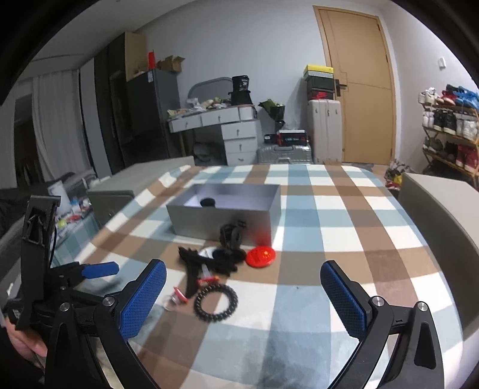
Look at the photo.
To place the shiny red round badge at the grey box at <187, 219>, which direction across the image would it travel, left or right?
left
If the fingers spread to 3.3 inches, is the shiny red round badge too wide for them?
No.
where is the grey box at <187, 219> relative to the checked cloth at <285, 337> in camera left/right, up/down, forward/back terms? [inches] Count right and down and forward as positive.
[-5, -4, 6]
Seen from the camera, does the checked cloth at <285, 337> have to move closer or farther to get over to the shiny red round badge?
farther
